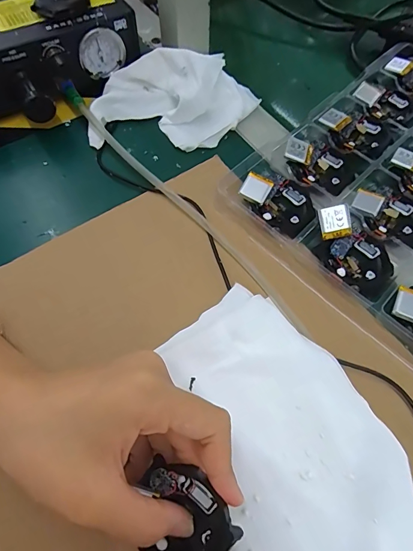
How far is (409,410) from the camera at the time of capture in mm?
221

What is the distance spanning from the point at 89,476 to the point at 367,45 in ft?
1.796

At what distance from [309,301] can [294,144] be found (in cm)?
13.7

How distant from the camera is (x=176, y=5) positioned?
33.9 centimetres

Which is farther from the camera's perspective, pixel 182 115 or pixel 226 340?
pixel 182 115

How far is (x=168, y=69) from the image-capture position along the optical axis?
348mm

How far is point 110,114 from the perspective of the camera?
337mm

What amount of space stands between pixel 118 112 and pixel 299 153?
0.173 metres

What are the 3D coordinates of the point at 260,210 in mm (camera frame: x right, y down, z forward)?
(42, -51, 285)

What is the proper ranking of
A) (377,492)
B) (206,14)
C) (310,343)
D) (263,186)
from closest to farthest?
(377,492) → (310,343) → (263,186) → (206,14)

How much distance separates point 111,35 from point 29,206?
0.179m

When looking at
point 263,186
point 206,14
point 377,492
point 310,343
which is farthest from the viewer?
point 206,14

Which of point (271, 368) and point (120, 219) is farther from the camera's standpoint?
point (120, 219)

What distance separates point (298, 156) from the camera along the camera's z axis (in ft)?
1.001

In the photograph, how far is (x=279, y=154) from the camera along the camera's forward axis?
1.015 ft

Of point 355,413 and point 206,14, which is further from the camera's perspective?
point 206,14

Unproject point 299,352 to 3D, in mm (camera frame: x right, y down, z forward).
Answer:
(60, 49, 230)

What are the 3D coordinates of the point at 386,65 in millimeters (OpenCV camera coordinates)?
(188, -219, 377)

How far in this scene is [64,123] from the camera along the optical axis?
0.344 m

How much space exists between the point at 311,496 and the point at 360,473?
0.030 metres

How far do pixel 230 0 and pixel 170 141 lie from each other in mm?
328

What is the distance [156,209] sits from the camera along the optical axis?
0.298 m

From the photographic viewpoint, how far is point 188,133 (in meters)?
0.334
